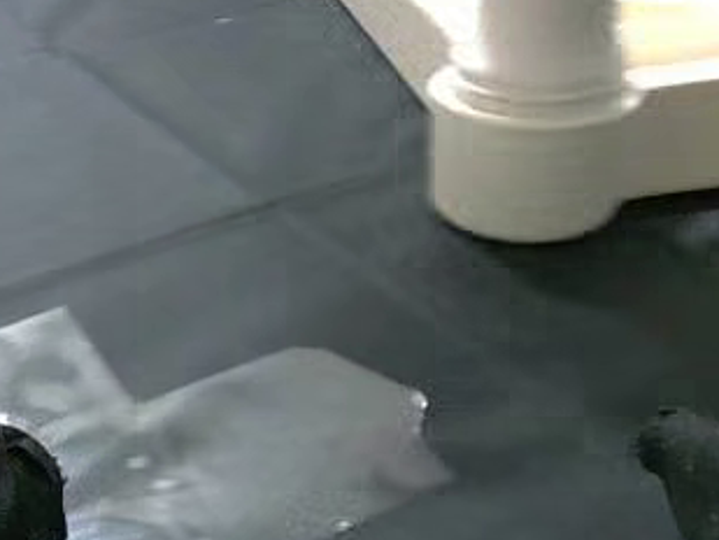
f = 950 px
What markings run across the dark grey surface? Thin, dark straight lines cross it, like seams or creases.
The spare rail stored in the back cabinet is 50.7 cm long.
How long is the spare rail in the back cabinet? The spare rail is 50.7 cm long.
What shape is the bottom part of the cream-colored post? Round, like a short cylinder
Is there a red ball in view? No, none in view
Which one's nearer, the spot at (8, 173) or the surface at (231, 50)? The spot at (8, 173) is closer to the camera.
